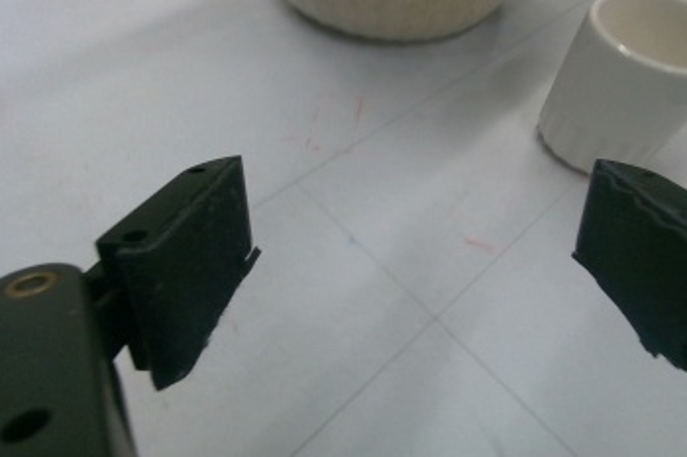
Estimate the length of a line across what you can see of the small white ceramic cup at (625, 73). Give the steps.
Actual size ≈ 6.1 cm
Endpoints: (578, 32), (683, 124)
Apparent size = √((683 - 578)² + (124 - 32)²) = 140 px
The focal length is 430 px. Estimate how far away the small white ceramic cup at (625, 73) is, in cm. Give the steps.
Distance from the camera = focal length · actual size / apparent size = 430 · 6.1 / 140 = 18.7 cm
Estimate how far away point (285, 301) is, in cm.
17.2
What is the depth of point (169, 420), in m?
0.144
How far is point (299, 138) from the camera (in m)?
0.221
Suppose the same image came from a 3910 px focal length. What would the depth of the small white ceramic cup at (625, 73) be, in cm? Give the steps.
Distance from the camera = focal length · actual size / apparent size = 3910 · 6.1 / 140 = 170.4 cm
